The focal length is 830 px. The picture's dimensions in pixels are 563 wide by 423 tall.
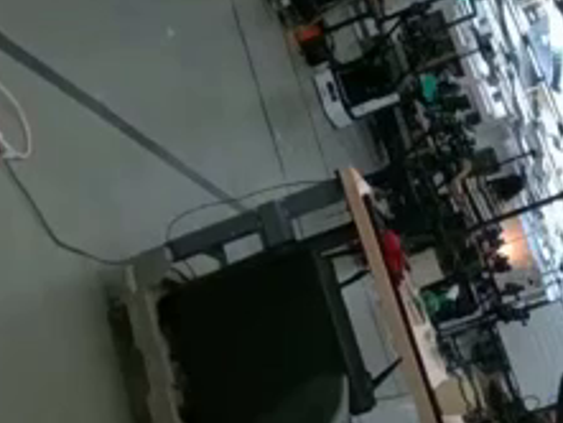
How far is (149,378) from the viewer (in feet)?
8.653

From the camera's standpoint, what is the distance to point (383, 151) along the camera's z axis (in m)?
5.119

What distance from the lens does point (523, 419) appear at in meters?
2.908

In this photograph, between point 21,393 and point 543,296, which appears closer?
point 21,393

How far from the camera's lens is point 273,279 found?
263.6 centimetres

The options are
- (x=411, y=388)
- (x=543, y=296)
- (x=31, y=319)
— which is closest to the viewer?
(x=31, y=319)

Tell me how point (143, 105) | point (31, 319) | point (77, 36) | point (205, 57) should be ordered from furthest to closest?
point (205, 57) → point (143, 105) → point (77, 36) → point (31, 319)

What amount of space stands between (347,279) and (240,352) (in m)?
0.531

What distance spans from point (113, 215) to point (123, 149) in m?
0.406

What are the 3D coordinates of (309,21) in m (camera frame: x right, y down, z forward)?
(0.196, -1.215, 5.386)

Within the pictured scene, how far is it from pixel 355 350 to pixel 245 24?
3188mm

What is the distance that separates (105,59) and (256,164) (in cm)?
168.7

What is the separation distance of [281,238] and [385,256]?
1.293 feet

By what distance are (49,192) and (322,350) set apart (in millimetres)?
963

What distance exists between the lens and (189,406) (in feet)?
8.437

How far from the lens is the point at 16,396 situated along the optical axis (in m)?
2.070

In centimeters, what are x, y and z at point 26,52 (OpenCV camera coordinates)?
(-82.1, -51.5, 281.7)

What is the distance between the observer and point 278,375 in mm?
2528

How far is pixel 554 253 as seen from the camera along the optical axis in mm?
4410

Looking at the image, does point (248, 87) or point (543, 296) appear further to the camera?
point (248, 87)

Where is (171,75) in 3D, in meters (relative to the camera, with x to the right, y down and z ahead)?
(-0.517, -0.655, 4.115)

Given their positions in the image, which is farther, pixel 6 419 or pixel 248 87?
pixel 248 87

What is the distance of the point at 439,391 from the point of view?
103.73 inches
